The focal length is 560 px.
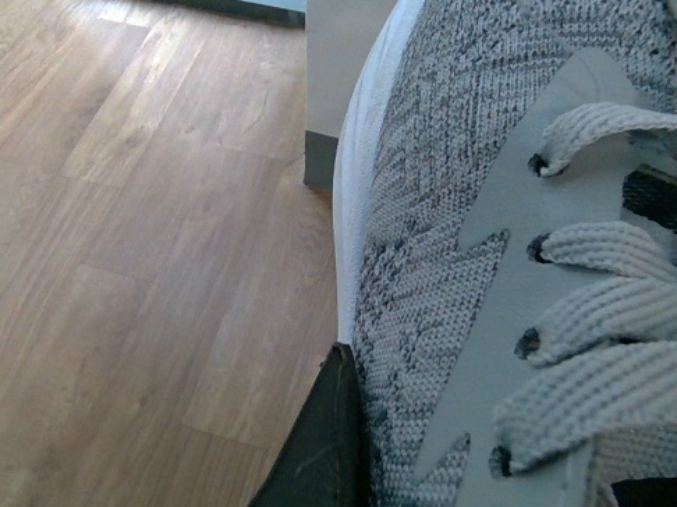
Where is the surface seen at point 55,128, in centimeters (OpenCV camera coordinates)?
(-43.5, -19.2, 82.3)

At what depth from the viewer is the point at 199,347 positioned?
0.648 metres

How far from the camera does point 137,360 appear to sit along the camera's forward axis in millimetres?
638

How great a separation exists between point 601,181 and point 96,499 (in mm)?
619

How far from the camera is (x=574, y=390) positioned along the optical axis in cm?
6.6

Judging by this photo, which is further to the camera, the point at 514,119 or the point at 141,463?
the point at 141,463

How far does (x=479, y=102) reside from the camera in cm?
9.6

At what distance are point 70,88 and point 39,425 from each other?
544 millimetres

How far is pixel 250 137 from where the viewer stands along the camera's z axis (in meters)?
0.814

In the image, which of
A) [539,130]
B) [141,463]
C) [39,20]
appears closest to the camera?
[539,130]

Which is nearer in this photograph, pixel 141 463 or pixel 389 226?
pixel 389 226

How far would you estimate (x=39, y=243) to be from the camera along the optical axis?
2.355 feet

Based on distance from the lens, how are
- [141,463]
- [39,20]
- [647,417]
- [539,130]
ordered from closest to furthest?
[647,417], [539,130], [141,463], [39,20]

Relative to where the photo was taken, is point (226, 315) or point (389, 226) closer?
point (389, 226)

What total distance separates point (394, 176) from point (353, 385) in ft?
0.127

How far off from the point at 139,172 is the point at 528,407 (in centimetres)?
79.2

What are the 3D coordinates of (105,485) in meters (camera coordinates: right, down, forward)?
(-0.244, 0.243, 0.568)

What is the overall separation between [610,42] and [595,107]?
0.022 metres

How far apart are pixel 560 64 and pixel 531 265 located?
0.129 feet

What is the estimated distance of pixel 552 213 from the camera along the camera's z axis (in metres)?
0.079

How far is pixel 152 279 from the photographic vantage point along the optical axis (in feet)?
2.276

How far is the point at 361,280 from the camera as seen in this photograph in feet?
0.329

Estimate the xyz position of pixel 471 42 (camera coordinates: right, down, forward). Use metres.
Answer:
(0.024, -0.039, 0.103)
